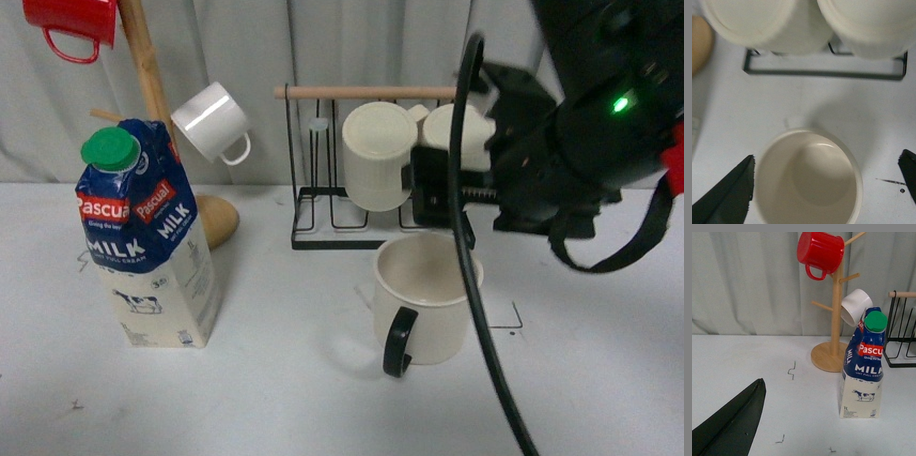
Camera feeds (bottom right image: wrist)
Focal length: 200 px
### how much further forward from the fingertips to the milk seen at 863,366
Approx. 160 millimeters

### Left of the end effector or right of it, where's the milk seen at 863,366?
Right

